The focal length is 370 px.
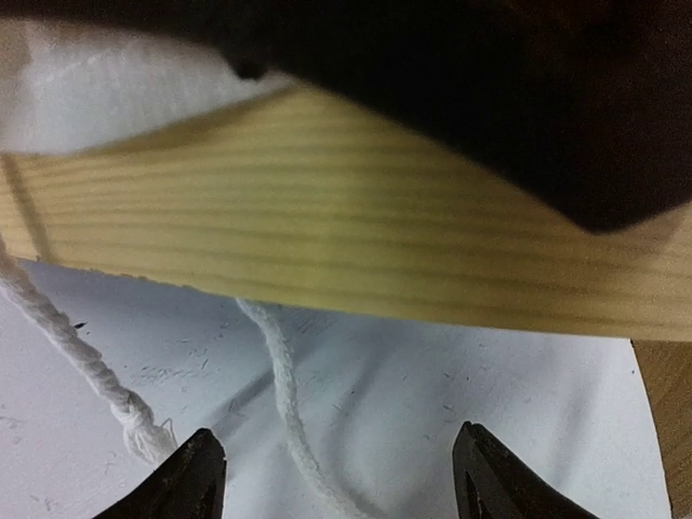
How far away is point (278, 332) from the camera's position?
0.628ft

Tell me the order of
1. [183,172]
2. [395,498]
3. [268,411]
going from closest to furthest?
1. [183,172]
2. [395,498]
3. [268,411]

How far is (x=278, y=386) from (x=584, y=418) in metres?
0.16

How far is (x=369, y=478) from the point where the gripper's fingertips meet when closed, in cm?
5.9

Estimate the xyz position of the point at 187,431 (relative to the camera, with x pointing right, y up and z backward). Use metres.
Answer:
(-0.068, -0.078, -0.147)

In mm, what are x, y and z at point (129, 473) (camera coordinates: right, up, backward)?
(-93, -94, -129)

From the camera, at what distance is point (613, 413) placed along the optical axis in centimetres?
15.0

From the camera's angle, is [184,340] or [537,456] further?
[184,340]

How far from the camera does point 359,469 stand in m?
0.14

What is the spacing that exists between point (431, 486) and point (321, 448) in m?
0.05

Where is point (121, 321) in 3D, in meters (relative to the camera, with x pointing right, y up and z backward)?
(-0.127, -0.036, -0.191)

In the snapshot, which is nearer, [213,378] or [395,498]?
[395,498]

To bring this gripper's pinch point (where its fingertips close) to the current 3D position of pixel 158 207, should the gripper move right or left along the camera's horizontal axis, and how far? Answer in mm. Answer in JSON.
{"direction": "left", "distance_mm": 23}

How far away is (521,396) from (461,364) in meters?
0.04

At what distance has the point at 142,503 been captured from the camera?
0.184ft

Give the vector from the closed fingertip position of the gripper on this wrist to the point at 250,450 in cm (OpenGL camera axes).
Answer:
(-3.9, -3.1, -5.0)

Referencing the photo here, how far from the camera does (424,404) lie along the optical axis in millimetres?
162

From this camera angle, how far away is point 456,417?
15.7 centimetres

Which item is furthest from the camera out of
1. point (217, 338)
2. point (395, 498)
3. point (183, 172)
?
point (217, 338)

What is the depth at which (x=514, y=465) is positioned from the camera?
0.07 m

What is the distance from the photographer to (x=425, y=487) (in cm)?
13.3

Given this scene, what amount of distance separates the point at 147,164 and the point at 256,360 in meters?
0.15

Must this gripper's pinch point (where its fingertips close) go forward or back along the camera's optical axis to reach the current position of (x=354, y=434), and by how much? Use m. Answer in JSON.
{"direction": "forward", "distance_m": 0.057}

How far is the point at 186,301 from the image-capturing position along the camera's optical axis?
0.671ft

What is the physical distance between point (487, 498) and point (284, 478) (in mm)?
91

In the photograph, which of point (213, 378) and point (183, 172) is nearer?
point (183, 172)
